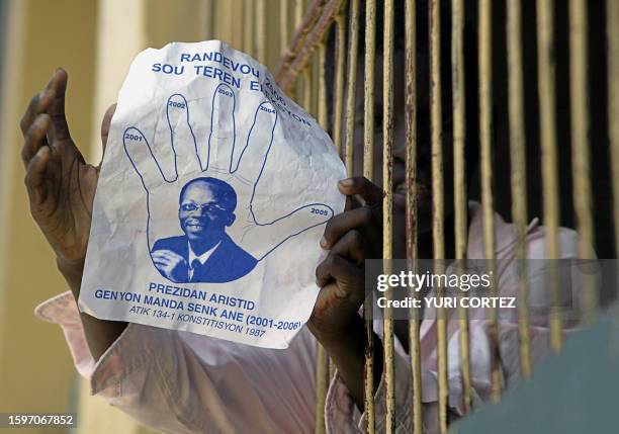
would the white paper surface be more than 0.5 metres across
Return a boolean. false
Tell me the distance from the viewpoint to the white paper surface. Reply in plain English. 1.43 metres or so.
